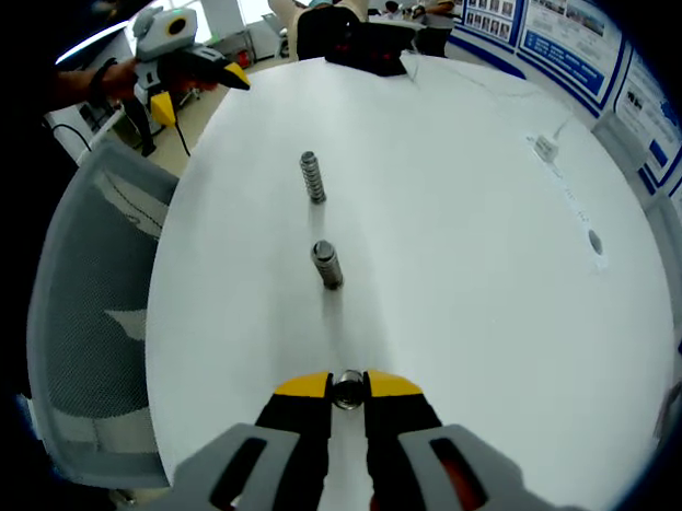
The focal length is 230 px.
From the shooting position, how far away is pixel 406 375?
14.9 centimetres

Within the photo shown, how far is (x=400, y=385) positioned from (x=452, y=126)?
0.348 metres

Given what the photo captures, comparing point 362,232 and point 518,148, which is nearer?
point 362,232

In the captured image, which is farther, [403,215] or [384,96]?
[384,96]

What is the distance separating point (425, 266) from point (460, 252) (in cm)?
3.9

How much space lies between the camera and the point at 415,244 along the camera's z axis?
0.642 feet

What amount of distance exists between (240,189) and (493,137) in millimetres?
371

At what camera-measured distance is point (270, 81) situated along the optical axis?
1.380 ft

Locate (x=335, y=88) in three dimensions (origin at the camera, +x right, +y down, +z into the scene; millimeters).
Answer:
(-13, -321, 356)

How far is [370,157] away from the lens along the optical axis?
25.1 centimetres

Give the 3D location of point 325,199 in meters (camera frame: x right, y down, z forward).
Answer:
(-0.015, -0.055, 0.224)

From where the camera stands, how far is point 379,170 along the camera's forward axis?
0.240 meters

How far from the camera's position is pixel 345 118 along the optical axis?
11.64 inches

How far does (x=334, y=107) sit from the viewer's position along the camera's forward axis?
314 mm

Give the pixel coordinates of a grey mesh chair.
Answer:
(94, 311)

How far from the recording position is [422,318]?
167 millimetres

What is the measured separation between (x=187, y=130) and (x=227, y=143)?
2658mm

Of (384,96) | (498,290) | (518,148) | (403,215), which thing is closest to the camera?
(498,290)
